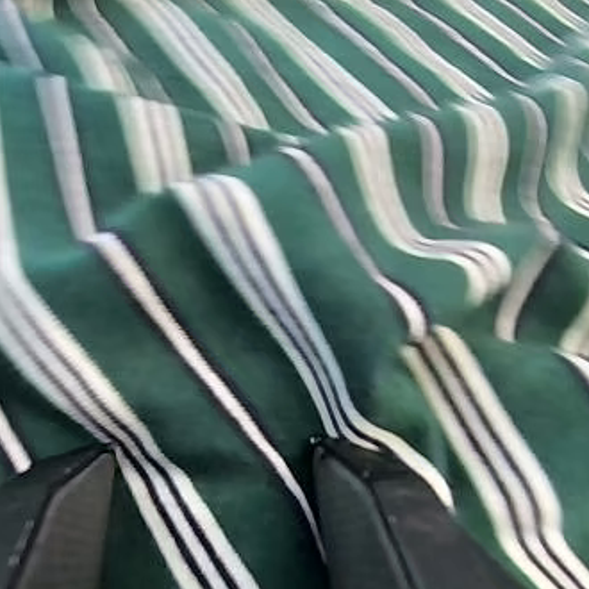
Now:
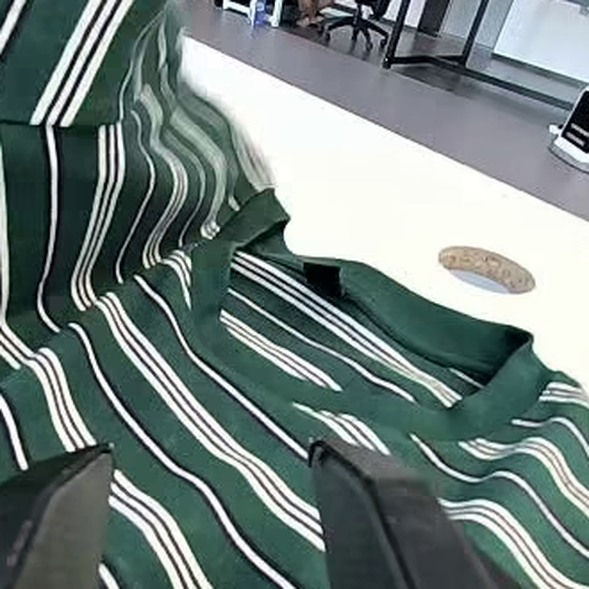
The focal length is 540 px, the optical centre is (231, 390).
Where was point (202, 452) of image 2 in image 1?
moved
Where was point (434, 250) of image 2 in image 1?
out of view
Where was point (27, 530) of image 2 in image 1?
on the gripper
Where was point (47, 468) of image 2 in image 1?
on the gripper
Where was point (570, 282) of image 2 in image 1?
out of view
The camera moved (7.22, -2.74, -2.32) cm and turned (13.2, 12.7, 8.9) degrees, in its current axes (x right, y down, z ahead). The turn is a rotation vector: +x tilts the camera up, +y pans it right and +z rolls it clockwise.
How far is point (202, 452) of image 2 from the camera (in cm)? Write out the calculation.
In image 1: it moved, so can't triangulate
Depth ~ 18.8 cm
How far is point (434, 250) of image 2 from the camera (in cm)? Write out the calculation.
In image 1: out of view, so can't triangulate
Depth ~ 33.5 cm
